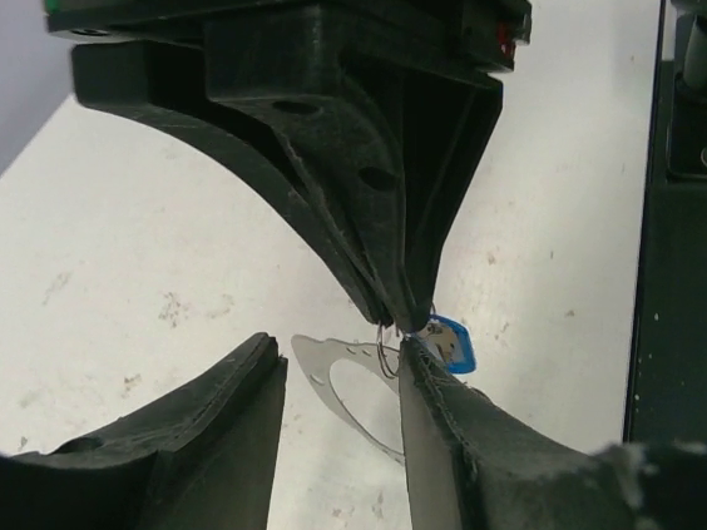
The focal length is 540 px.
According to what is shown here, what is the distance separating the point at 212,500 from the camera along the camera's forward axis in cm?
8.0

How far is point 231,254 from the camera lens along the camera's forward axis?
0.479m

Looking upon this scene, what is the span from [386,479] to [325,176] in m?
0.261

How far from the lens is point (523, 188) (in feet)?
1.431

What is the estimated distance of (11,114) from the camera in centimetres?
71.9

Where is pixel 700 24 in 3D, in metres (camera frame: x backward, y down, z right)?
(-0.390, -0.173, 0.249)

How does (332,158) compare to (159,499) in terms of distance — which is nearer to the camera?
(159,499)

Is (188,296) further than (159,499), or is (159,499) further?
(188,296)

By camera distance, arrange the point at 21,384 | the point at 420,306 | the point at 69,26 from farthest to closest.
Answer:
the point at 21,384 > the point at 420,306 > the point at 69,26

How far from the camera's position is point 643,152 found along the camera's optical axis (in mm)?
426

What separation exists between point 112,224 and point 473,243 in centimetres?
36.2

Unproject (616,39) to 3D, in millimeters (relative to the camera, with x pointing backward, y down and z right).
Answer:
(-510, -211, 246)

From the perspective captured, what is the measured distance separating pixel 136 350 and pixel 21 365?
4.52 inches

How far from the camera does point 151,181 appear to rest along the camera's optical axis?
57.6cm

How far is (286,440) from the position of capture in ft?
1.188

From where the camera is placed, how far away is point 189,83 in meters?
0.098

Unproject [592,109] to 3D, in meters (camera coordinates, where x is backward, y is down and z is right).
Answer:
(-0.466, -0.133, 0.205)

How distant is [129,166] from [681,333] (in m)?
0.548

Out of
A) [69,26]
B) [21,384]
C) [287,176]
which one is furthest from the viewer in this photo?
[21,384]

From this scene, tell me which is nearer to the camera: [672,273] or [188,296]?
[672,273]

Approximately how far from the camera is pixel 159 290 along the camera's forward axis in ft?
1.566

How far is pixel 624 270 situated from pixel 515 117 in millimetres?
182
